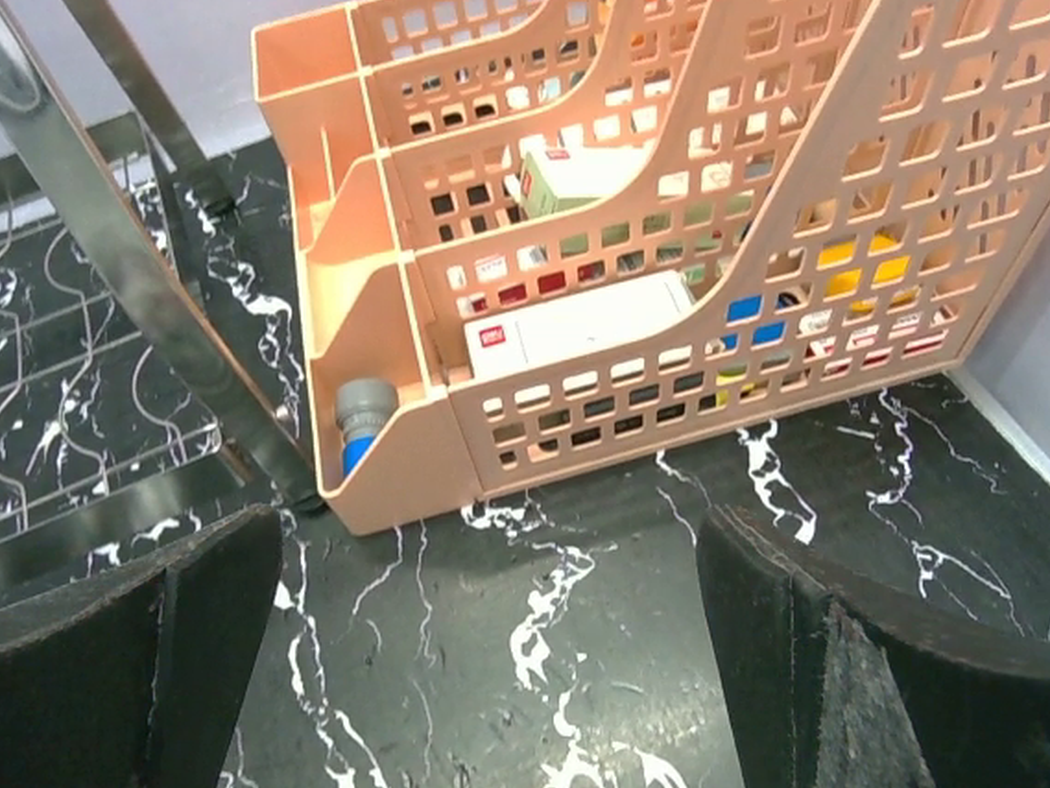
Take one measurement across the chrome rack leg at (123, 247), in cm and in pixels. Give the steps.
True span ≈ 2.0 cm
Endpoints: (95, 267), (145, 233)
Span in the image = √((145 − 95)² + (267 − 233)²) = 60 px
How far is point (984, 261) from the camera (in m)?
0.299
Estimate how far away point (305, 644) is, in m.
0.329
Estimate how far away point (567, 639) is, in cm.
31.6
